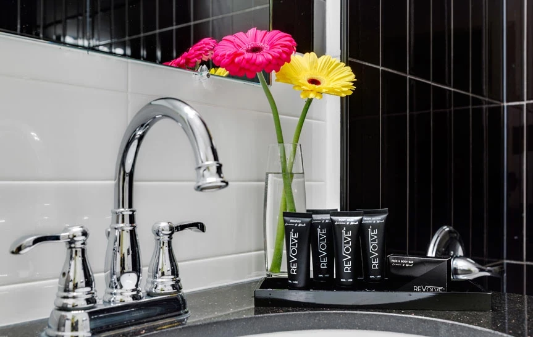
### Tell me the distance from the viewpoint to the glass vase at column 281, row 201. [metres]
Around 1.112 m.

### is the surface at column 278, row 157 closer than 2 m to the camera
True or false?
True

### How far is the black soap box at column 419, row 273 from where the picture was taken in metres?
About 1.001 m from the camera.

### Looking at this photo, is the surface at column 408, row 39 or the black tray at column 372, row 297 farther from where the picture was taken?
The surface at column 408, row 39 is deeper.

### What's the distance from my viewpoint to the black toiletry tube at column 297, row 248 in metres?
About 1.020 m from the camera.

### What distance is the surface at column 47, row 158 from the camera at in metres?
Close to 0.946 m.

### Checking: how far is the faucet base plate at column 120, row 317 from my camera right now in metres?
Depth: 0.890 m.

